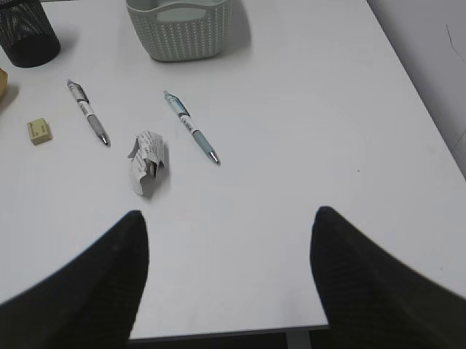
Input: If an object sitting exactly at the photo's centre swapped places with the yellow eraser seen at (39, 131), which way would that object move, right or left?
Output: left
Input: To push the yellow eraser off the farther of the photo's left and right edges, which side of it do I poke, left or right?
Output: left
